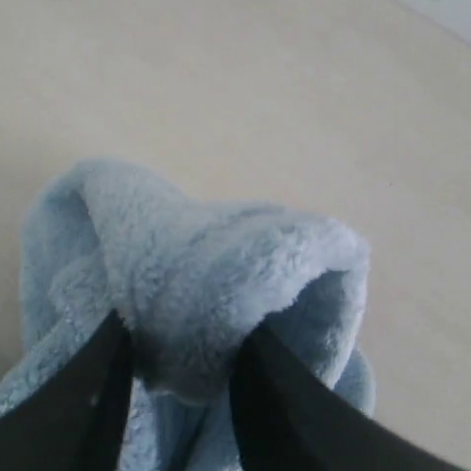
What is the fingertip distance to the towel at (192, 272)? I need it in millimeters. approx 28 mm
